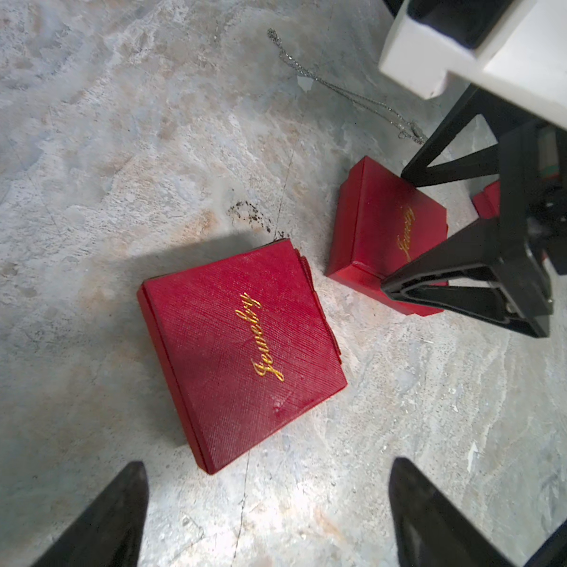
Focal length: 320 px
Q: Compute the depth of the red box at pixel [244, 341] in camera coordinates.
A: Close to 15.6 cm.
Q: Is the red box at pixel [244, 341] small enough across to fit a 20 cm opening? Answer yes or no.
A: yes
